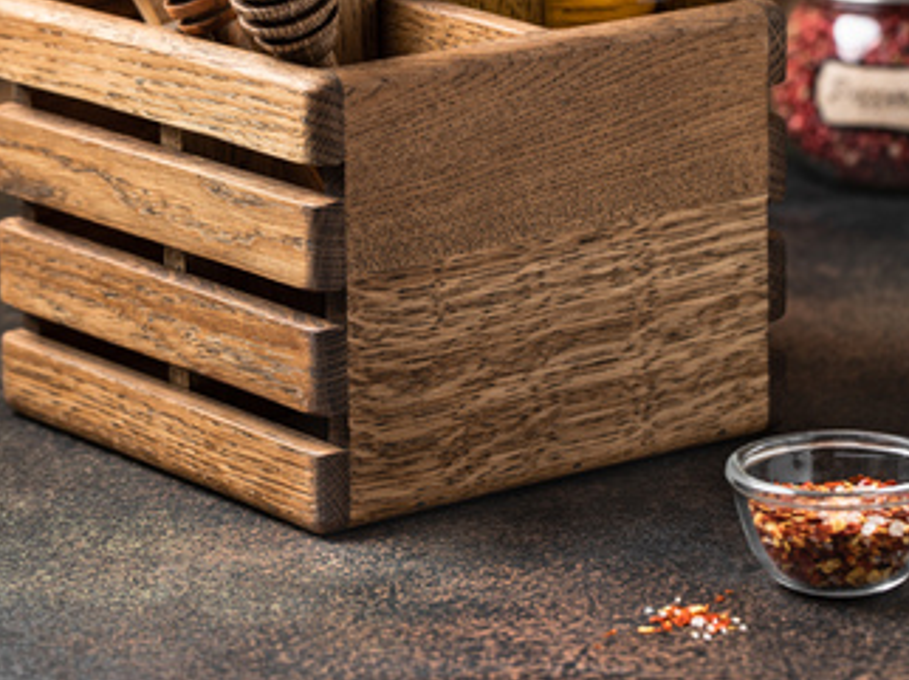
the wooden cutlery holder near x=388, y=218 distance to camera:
101.4 cm
